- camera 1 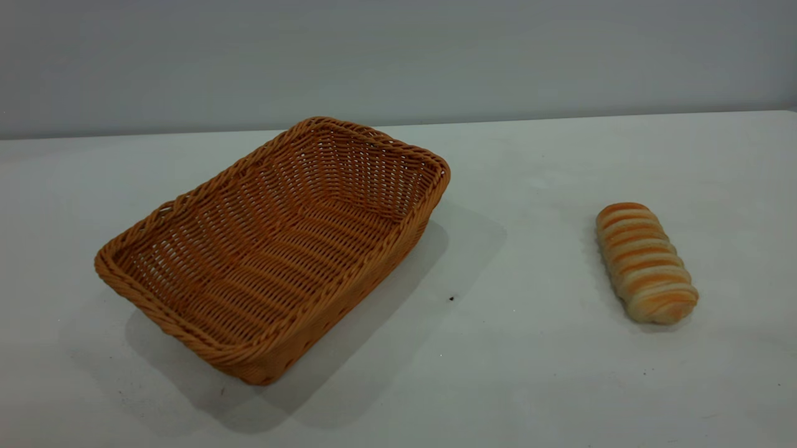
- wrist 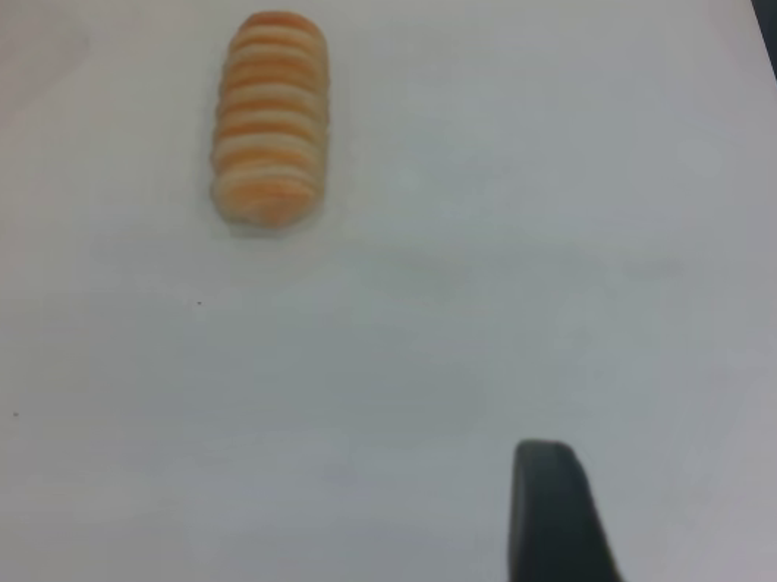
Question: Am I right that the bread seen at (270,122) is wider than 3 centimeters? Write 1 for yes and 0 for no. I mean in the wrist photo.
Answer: 1

